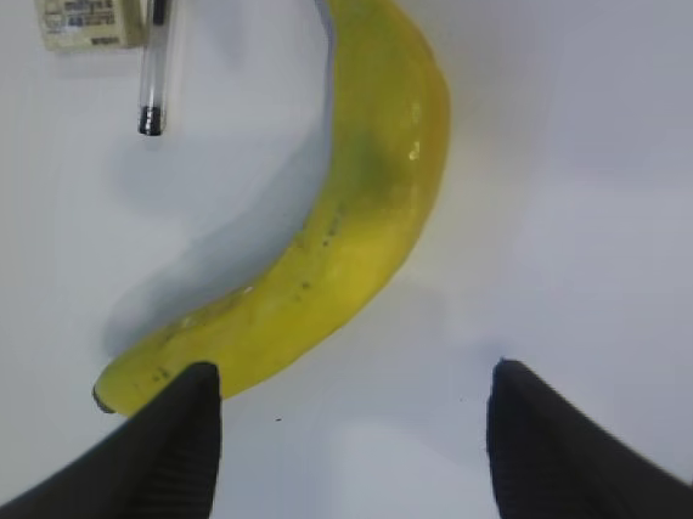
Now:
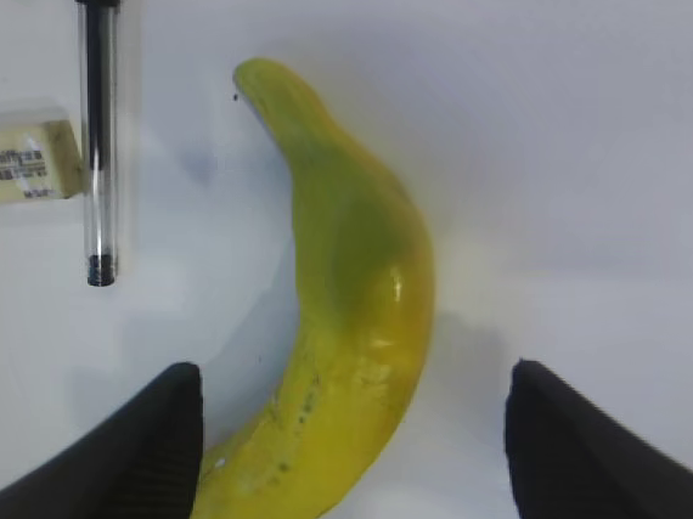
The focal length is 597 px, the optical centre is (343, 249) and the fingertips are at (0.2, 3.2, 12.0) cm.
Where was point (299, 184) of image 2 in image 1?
[342, 42]
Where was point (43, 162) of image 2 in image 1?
[112, 11]
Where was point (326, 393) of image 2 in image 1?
[349, 219]
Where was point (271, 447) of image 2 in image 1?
[296, 269]
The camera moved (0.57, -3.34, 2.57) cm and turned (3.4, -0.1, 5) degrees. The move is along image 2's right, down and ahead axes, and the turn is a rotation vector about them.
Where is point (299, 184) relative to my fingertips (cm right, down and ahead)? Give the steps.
Match in image 1: (342, 42)
Lens distortion: small
Without the rotation = (342, 42) rotated by (-3.4, 0.1, -5) degrees = (327, 82)
Disparity in y = 82 - 184 = -102 px
Pixels from centre = 82 - 249 = -167 px
Depth = (focal length × move down - pixels from centre × move ahead) / disparity = (597 × (-3.34) - (-167) × 2.57) / (-102) = (-1993.98 - (-429.19)) / (-102) = -1564.79 / (-102) = 15.3 cm
Right of the camera = (x - centre x) × depth / focal length = (299 - 343) × 15.3 / 597 = -1.1 cm
Down from the camera = (y - centre y) × depth / focal length = (184 - 249) × 15.3 / 597 = -1.7 cm
From the fingertips = (right, down, depth) - fingertips = (-1.1, -1.7, 15.3) - (0.2, 3.2, 12.0) = (-1.3, -4.9, 3.3) cm
Is that point where the fingertips would close? no
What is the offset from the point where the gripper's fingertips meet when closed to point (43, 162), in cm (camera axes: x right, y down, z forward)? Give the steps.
Match in image 1: (112, 11)
Lens distortion: small
Without the rotation = (112, 11) rotated by (-3.4, 0.1, -5) degrees = (100, 72)
Disparity in y = 72 - 162 = -90 px
Pixels from centre = 72 - 249 = -177 px
Depth = (focal length × move down - pixels from centre × move ahead) / disparity = (597 × (-3.34) - (-177) × 2.57) / (-90) = (-1993.98 - (-454.89)) / (-90) = -1539.09 / (-90) = 17.1 cm
Right of the camera = (x - centre x) × depth / focal length = (43 - 343) × 17.1 / 597 = -8.6 cm
Down from the camera = (y - centre y) × depth / focal length = (162 - 249) × 17.1 / 597 = -2.5 cm
From the fingertips = (right, down, depth) - fingertips = (-8.6, -2.5, 17.1) - (0.2, 3.2, 12.0) = (-8.8, -5.7, 5.1) cm
Is that point where the fingertips would close? no
